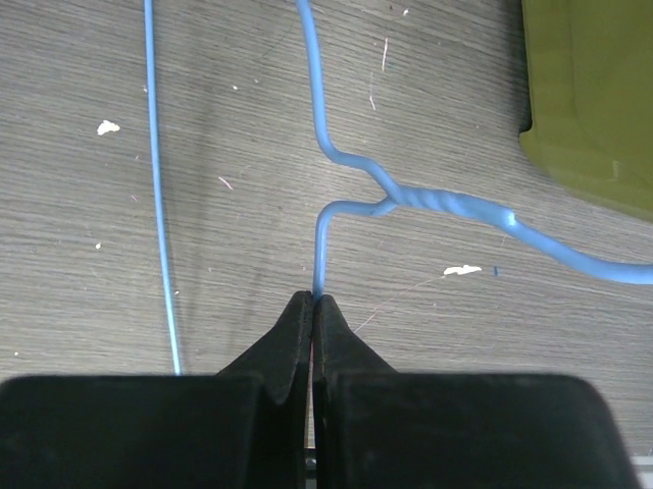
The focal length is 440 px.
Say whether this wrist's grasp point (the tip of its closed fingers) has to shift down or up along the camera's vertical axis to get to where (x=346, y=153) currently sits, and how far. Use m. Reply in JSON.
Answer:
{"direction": "up", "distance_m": 0.073}

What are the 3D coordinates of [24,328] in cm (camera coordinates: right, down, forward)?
(-16.6, 4.6, 23.9)

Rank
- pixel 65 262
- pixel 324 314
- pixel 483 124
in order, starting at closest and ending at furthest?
pixel 324 314 < pixel 65 262 < pixel 483 124

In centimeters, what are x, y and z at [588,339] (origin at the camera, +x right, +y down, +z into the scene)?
(21.5, 7.8, 36.1)

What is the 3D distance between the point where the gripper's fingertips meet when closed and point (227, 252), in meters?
0.12

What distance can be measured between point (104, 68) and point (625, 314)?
1.354 feet

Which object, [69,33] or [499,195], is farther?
[499,195]

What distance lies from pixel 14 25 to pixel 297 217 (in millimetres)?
164

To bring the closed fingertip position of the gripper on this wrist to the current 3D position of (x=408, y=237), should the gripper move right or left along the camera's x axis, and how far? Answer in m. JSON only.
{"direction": "right", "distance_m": 0.058}

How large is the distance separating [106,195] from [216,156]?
61mm

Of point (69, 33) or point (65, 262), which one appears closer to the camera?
point (69, 33)

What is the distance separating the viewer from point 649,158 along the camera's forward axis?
0.627ft

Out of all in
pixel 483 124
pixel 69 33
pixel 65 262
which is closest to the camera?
pixel 69 33

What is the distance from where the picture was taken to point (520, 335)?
1.113 ft

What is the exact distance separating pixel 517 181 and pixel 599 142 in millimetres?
85

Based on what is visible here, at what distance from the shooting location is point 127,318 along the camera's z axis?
0.828 feet

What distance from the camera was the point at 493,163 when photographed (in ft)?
0.95

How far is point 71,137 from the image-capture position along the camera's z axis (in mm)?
218

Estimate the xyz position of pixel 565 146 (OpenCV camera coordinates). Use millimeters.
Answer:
(128, -53, 238)

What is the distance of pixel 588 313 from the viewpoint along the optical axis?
35.2 cm

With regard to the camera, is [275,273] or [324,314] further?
[275,273]

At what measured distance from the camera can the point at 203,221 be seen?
24.8 cm

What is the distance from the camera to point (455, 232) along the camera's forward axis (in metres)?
0.30

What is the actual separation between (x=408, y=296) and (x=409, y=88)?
13.4cm

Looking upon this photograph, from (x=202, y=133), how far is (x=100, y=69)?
0.183 feet

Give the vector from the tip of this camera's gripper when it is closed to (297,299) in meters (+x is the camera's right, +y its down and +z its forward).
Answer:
(-0.004, -0.003, -0.014)

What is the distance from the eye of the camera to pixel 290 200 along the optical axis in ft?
0.85
